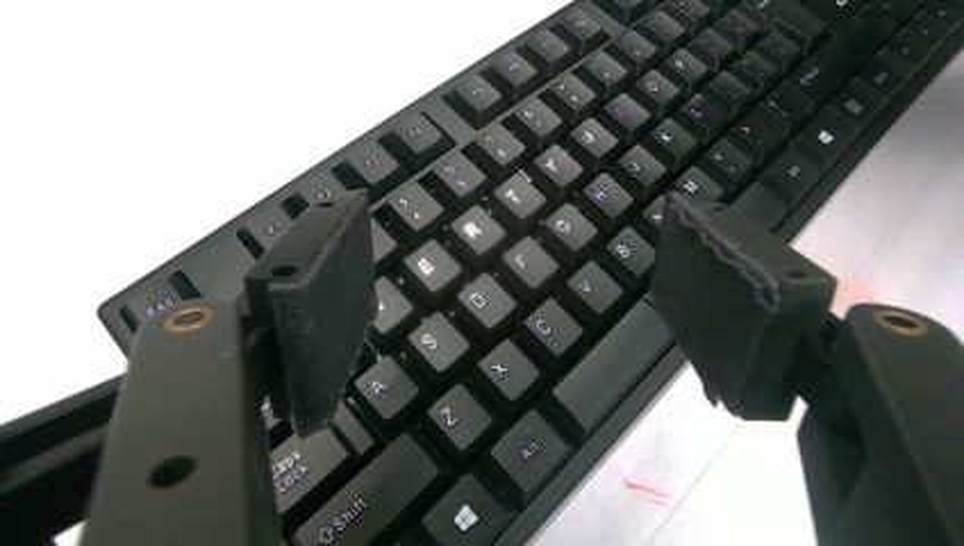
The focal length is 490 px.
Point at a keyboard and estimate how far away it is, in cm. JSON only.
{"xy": [724, 101], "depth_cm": 18.9}
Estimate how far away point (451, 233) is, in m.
0.155
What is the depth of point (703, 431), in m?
0.156
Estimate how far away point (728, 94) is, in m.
0.189
